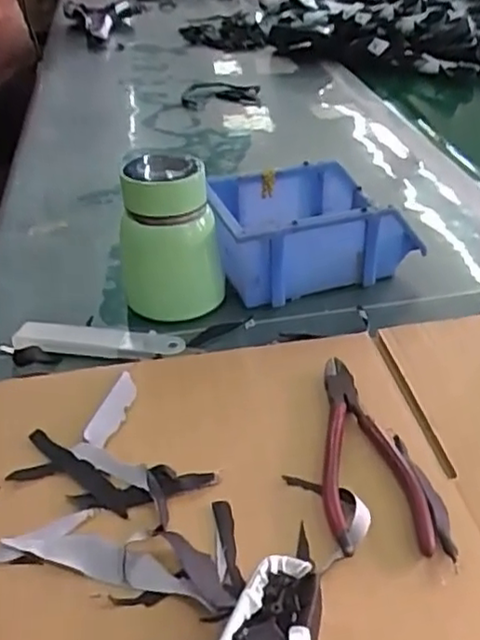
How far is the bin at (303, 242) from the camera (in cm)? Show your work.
Edge pixels: (223, 269), (410, 226)
True size across the line of sight ≈ 17.7 cm
Apparent size = √((410 - 223)² + (269 - 226)²) = 192 px
Focal length ≈ 650 px
Distance = focal length · true size / apparent size = 650 · 17.7 / 192 = 59.9 cm
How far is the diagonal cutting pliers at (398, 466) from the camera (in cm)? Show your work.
Edge pixels: (328, 360), (430, 557)
True size across the line of sight ≈ 13.7 cm
Apparent size = √((430 - 328)² + (557 - 360)²) = 222 px
Distance = focal length · true size / apparent size = 650 · 13.7 / 222 = 40.1 cm
